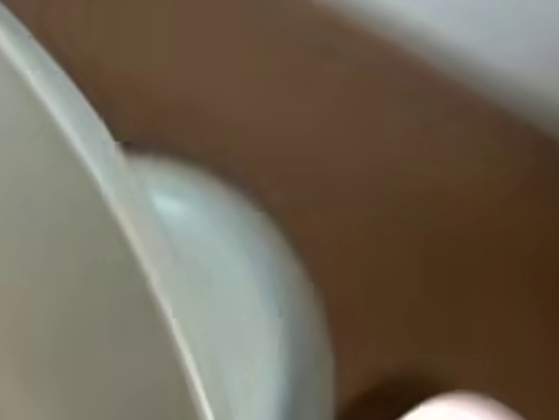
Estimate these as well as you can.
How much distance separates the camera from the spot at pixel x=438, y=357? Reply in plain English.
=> The spot at pixel x=438, y=357 sits 478 mm from the camera.
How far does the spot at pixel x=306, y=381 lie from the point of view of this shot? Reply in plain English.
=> From the lens, the spot at pixel x=306, y=381 is about 394 mm away.
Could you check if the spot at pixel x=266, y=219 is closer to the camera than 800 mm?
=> Yes
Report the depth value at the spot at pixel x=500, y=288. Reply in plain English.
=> The spot at pixel x=500, y=288 lies at roughly 561 mm from the camera.
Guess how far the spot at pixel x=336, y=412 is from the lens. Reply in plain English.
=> The picture puts the spot at pixel x=336, y=412 at a depth of 402 mm.
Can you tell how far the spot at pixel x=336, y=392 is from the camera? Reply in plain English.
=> Seen from the camera, the spot at pixel x=336, y=392 lies at a depth of 409 mm.
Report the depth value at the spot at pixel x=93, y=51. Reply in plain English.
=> The spot at pixel x=93, y=51 sits 403 mm from the camera.
